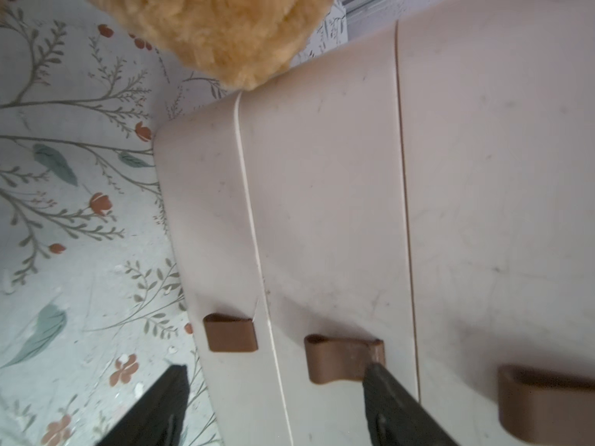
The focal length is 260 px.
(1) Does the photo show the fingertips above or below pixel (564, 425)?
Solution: Above
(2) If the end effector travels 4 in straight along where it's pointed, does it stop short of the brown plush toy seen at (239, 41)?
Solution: Nope
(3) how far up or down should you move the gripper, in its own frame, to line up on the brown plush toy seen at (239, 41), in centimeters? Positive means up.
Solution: 10.2
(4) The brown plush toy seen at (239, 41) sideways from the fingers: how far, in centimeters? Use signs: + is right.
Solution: -1.5
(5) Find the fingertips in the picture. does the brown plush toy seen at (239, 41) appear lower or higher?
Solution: Higher
